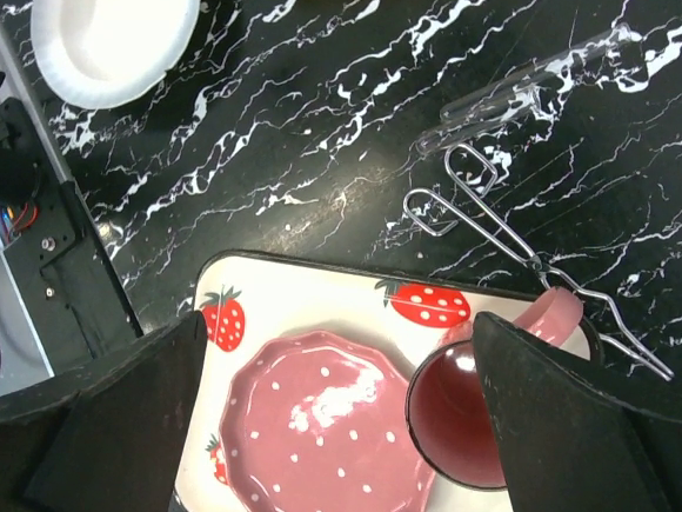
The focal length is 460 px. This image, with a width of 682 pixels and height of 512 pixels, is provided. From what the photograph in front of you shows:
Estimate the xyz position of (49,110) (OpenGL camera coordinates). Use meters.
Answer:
(-0.337, 0.169, -0.531)

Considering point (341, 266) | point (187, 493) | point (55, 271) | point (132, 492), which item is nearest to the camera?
point (132, 492)

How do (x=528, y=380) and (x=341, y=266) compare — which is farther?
(x=341, y=266)

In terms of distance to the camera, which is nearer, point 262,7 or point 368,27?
point 368,27

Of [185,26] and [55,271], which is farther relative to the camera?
[55,271]

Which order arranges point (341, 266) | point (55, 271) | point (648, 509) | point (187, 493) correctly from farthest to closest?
1. point (55, 271)
2. point (187, 493)
3. point (341, 266)
4. point (648, 509)

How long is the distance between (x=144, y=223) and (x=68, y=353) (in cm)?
17.3

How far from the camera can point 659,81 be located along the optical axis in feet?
1.128

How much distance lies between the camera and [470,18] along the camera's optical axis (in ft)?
1.272

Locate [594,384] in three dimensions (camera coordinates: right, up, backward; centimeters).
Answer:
(4.7, -2.4, -8.5)

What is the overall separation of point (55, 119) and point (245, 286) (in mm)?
313

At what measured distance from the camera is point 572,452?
8.4cm

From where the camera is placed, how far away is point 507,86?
374 mm

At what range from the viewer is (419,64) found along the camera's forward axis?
0.400 meters

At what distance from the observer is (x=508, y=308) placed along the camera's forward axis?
358 mm

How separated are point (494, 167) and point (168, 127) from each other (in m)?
0.327

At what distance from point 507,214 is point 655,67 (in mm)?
153

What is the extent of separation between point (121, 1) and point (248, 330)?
369 millimetres

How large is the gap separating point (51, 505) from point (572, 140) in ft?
1.284

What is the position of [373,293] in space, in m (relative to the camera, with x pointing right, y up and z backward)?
(0.028, -0.033, -0.402)

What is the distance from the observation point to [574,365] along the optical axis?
95mm

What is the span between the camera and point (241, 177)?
0.451m

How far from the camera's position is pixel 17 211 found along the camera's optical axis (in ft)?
1.723
